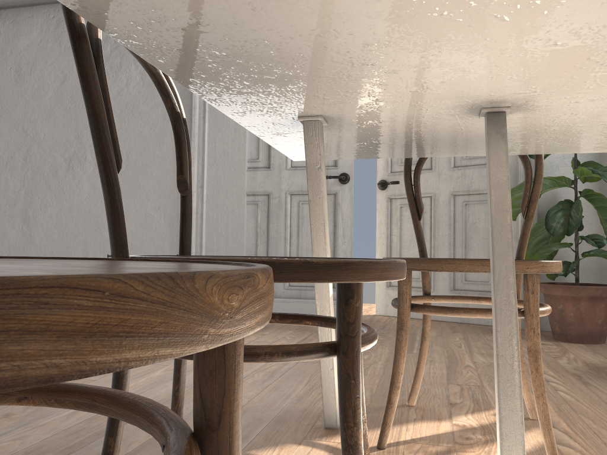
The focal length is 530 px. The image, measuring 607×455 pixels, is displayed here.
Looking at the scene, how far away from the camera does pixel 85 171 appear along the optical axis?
4.15 m

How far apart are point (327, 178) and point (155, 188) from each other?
4.43ft

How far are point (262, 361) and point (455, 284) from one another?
3.18 metres

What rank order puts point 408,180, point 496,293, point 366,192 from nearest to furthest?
1. point 496,293
2. point 408,180
3. point 366,192

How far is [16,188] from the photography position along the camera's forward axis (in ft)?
14.1

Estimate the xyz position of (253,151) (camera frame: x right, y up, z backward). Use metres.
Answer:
(-0.37, 0.59, -3.87)

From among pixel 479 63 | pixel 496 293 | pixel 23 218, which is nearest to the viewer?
pixel 479 63

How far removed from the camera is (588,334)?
9.11ft

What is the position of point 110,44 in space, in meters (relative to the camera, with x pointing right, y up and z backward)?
(-1.52, 1.48, -4.15)

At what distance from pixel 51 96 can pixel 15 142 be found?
1.62 feet

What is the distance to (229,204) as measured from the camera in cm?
385

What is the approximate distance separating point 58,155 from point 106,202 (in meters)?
3.93

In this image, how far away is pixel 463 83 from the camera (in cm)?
89

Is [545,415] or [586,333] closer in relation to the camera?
[545,415]

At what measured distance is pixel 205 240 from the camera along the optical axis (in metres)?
3.88

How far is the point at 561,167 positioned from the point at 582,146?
216 centimetres

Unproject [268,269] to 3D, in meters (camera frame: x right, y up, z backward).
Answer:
(-0.02, -0.02, -0.27)

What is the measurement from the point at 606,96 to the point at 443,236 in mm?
2781

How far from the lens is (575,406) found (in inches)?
63.9

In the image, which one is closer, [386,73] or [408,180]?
[386,73]

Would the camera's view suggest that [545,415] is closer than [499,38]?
No

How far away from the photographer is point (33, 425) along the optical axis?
4.47 feet

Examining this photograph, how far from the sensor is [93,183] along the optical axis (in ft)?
13.6
